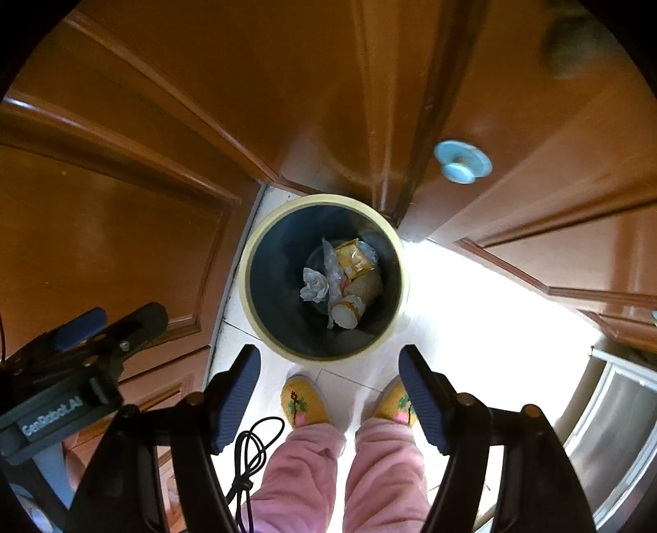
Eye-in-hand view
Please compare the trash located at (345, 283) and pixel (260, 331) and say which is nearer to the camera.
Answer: Pixel (260, 331)
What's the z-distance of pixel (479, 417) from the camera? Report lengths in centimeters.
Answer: 6.3cm
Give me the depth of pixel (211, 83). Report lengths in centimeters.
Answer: 14.7cm
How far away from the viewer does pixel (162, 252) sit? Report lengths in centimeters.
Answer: 33.5cm
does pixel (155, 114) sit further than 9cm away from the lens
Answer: Yep
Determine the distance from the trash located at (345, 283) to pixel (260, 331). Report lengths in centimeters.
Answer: 23.0cm
